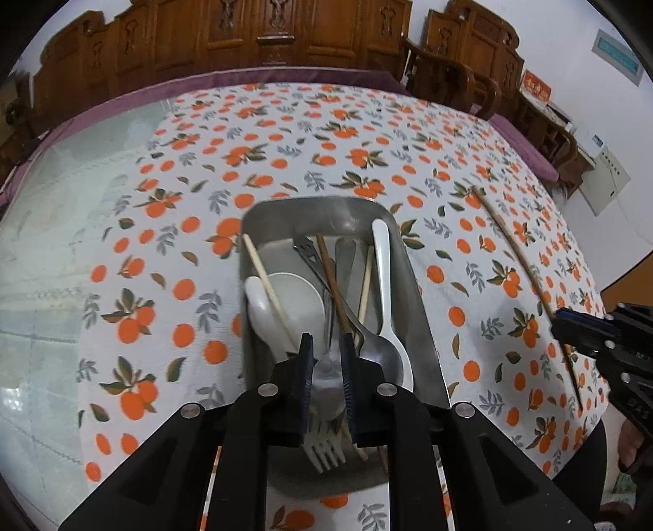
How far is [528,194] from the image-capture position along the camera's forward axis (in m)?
0.393

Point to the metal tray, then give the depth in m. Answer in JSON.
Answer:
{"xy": [411, 283], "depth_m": 0.180}

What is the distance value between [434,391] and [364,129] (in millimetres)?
389

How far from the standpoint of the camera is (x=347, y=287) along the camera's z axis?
221mm

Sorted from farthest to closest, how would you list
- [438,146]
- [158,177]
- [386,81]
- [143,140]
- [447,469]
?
[386,81]
[438,146]
[143,140]
[158,177]
[447,469]

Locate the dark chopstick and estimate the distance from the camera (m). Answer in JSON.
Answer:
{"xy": [333, 282], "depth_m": 0.215}

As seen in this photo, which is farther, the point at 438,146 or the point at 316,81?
the point at 316,81

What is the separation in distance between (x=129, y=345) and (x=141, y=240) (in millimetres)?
113

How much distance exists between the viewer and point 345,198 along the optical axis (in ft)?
0.682

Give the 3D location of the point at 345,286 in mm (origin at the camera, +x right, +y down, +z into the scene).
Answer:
(17, 18, 220)

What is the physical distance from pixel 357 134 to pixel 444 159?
15.4cm

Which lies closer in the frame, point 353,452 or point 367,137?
point 353,452

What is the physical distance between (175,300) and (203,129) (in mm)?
292

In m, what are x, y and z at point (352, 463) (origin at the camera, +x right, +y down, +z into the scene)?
(0.019, 0.145, 0.144)

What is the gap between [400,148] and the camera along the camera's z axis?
36.3cm

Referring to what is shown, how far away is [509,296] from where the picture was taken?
249 millimetres

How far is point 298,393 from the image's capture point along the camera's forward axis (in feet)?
0.258

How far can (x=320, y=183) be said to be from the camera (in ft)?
0.951

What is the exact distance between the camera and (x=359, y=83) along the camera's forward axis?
806 mm
